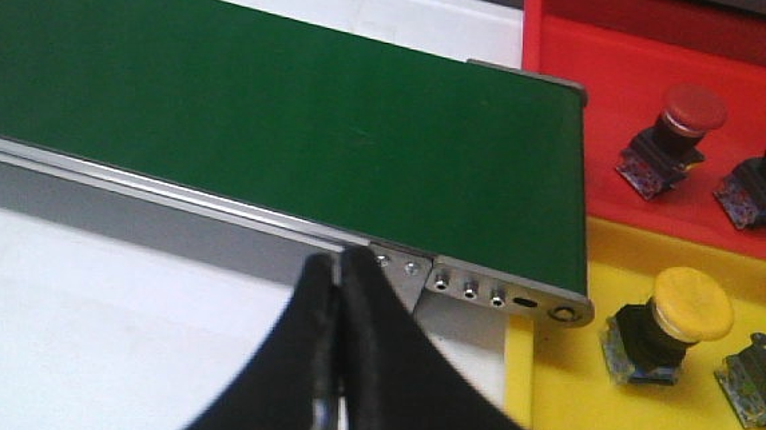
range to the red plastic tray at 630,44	569mm
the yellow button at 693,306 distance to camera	317mm
